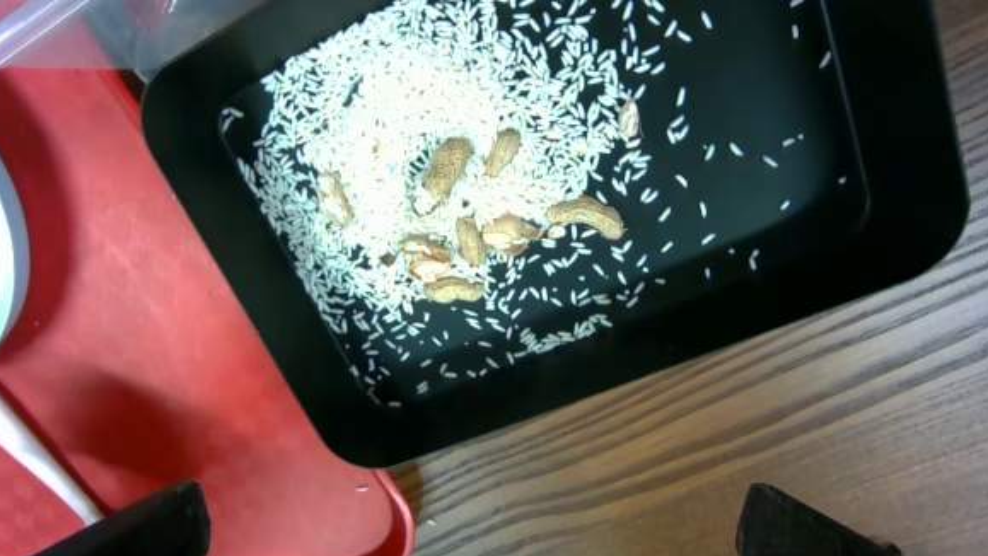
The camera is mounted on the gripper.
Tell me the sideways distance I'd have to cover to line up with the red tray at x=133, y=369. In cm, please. It comes to 17.9 cm to the left.
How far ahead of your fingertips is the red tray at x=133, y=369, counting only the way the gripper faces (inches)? About 6.9 in, forward only.
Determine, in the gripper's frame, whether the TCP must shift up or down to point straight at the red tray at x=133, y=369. Shift down.
